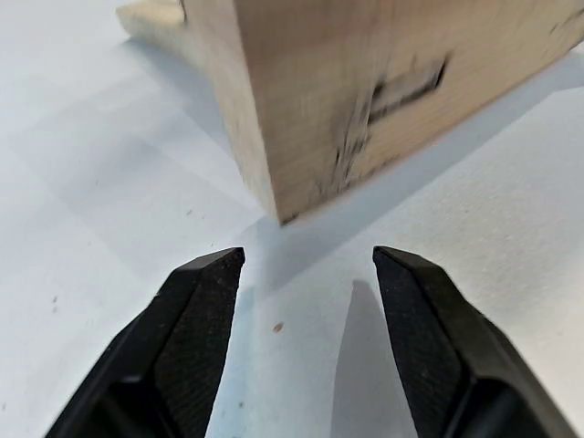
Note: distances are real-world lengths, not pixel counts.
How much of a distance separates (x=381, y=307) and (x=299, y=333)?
0.034 metres

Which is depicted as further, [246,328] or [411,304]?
[246,328]

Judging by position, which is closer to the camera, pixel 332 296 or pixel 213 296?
pixel 213 296

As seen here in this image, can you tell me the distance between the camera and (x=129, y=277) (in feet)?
0.397

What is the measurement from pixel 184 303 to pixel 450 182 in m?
0.136

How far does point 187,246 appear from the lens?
12.8 centimetres

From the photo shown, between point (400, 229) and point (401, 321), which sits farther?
point (400, 229)

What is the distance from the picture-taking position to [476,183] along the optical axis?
0.141 m

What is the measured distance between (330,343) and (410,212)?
0.236 ft

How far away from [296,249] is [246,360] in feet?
0.161

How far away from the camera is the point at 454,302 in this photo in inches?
2.47

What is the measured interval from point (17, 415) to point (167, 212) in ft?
0.308

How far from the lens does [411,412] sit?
72 mm

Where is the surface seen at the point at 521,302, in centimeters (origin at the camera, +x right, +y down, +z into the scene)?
(8.7, 2.6, 10.8)

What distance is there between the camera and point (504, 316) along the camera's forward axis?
106 millimetres

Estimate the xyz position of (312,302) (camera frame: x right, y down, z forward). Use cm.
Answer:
(0.5, 2.7, 11.2)

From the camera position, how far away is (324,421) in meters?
0.090

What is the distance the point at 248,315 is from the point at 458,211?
10.8 centimetres

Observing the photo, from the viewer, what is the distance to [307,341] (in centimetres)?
10.4

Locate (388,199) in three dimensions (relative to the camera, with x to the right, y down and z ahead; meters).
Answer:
(0.044, -0.018, 0.137)

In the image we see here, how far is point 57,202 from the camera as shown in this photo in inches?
5.76
